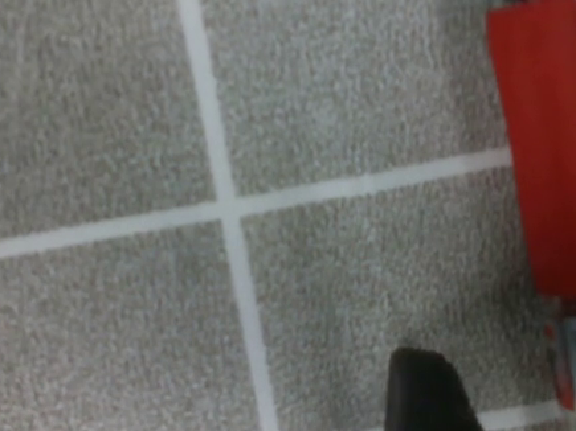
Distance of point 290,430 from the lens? 118 mm.
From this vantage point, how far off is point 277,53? 108 mm.
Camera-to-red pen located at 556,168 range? 102 mm.
